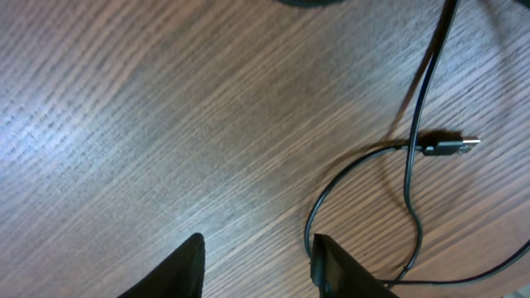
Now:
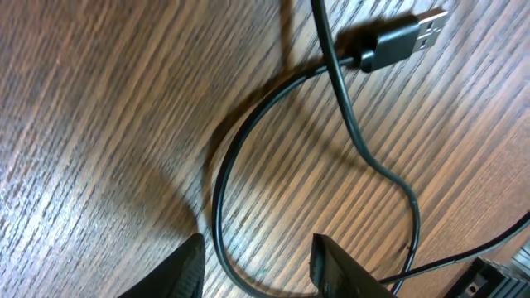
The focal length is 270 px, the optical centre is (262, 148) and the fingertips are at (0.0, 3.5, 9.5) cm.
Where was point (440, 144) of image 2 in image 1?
[450, 207]
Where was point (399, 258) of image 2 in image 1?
[396, 271]
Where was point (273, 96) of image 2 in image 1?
[374, 152]
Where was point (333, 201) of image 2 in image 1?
[371, 218]
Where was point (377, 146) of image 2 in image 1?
[414, 193]
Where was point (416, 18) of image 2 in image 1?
[461, 138]
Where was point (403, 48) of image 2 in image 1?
[450, 150]
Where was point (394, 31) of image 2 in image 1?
[448, 141]
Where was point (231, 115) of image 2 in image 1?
[348, 154]
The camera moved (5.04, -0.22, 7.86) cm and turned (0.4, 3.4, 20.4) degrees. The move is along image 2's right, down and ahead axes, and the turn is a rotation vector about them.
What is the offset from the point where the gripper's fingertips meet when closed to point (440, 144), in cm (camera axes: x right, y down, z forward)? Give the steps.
Match in image 1: (450, 207)
Lens distortion: small
Corrected for the turn = (450, 207) rotated by (-0.4, -3.4, -20.4) degrees = (436, 143)
Disparity in x = 436 - 440 = -4 px, too small to triangulate
Depth: about 12.8 cm
Right of the camera = (x - centre x) * depth / focal length = (440 - 262) * 12.8 / 270 = 8.4 cm
Down from the camera = (y - centre y) * depth / focal length = (144 - 148) * 12.8 / 270 = -0.2 cm
From the fingertips = (right, down, depth) - fingertips = (8.4, -0.2, 12.8) - (0.0, 3.5, 9.5) = (8.4, -3.7, 3.3) cm
Would closing now pinch that exact spot? no
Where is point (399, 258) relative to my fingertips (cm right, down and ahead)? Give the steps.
Match in image 1: (396, 271)
Lens distortion: small
Corrected for the turn = (396, 271) rotated by (-0.4, -3.4, -20.4) degrees = (411, 219)
Disparity in y = 219 - 258 = -39 px
Pixels from centre = 219 - 148 = 71 px
Depth = (focal length * move down - pixels from centre * move ahead) / disparity = (270 * (-0.22) - 71 * 7.86) / (-39) = (-59.4 - 558.06) / (-39) = -617.46 / (-39) = 15.8 cm
Right of the camera = (x - centre x) * depth / focal length = (399 - 262) * 15.8 / 270 = 8.0 cm
Down from the camera = (y - centre y) * depth / focal length = (258 - 148) * 15.8 / 270 = 6.4 cm
From the fingertips = (right, down, depth) - fingertips = (8.0, 6.4, 15.8) - (0.0, 3.5, 9.5) = (8.0, 2.9, 6.3) cm
Would closing now pinch that exact spot? no
